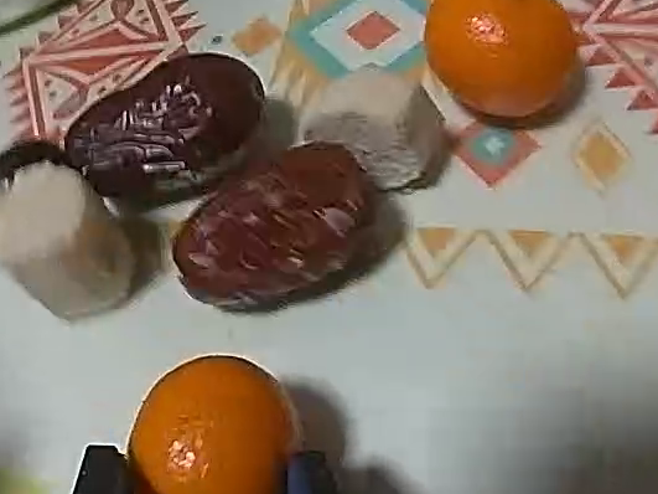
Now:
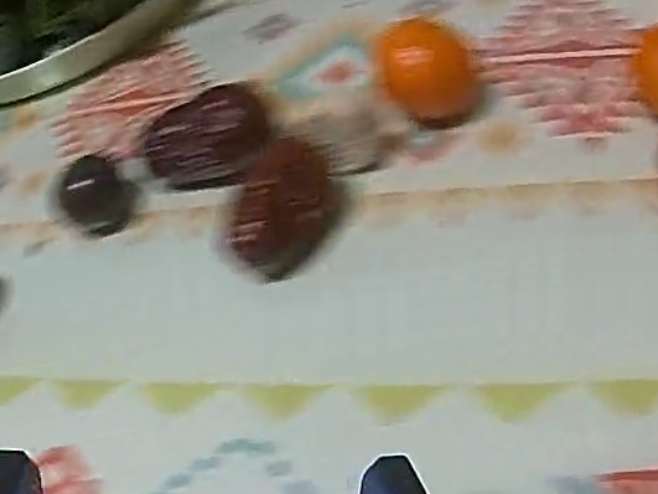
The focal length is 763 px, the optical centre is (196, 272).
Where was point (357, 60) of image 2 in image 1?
[397, 10]
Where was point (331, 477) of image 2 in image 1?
out of view
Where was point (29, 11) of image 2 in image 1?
out of view
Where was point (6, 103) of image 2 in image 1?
out of view
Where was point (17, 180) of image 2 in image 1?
out of view
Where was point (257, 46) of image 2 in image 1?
out of view
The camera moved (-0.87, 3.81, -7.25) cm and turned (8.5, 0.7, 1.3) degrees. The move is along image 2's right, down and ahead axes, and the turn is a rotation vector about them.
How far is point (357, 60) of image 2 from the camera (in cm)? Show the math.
Same point in image 1: (397, 10)
Lens distortion: too large to triangulate
Depth by eye ≈ 29.2 cm
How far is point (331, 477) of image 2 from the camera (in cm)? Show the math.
Same point in image 1: out of view, so can't triangulate
Depth by eye ≈ 17.9 cm
